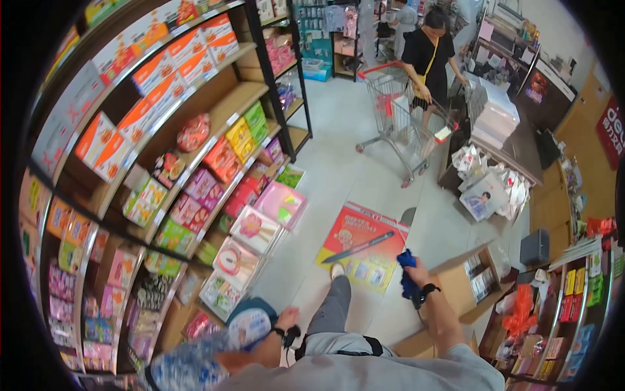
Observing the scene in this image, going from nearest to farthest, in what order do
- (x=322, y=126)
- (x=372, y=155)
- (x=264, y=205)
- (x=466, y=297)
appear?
(x=466, y=297) → (x=264, y=205) → (x=372, y=155) → (x=322, y=126)

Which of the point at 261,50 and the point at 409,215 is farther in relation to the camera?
the point at 409,215

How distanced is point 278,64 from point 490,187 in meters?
1.634

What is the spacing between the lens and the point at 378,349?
1.425 feet

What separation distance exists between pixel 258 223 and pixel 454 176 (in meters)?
1.555

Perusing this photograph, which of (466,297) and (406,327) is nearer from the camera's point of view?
(466,297)

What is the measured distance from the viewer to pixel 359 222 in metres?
1.531

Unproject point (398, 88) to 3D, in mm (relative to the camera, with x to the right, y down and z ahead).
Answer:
(533, -830, 1240)

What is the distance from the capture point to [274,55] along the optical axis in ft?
3.031

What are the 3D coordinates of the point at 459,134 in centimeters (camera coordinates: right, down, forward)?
(127.8, -64.2, 154.1)

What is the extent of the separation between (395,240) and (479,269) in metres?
0.684

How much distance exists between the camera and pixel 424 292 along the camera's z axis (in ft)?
1.755

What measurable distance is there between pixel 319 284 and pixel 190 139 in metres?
1.183

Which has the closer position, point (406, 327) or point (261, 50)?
point (261, 50)

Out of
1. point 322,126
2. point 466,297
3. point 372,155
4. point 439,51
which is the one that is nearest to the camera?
point 466,297

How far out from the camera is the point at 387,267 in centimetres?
135.3

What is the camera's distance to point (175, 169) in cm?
73.8

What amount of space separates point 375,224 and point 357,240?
18.1cm

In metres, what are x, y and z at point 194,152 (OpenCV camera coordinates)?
(-0.658, -0.242, 0.819)

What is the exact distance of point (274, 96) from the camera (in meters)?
1.128

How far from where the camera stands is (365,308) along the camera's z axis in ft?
4.121

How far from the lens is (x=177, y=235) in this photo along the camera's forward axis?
861 mm

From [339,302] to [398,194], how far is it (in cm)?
101.7
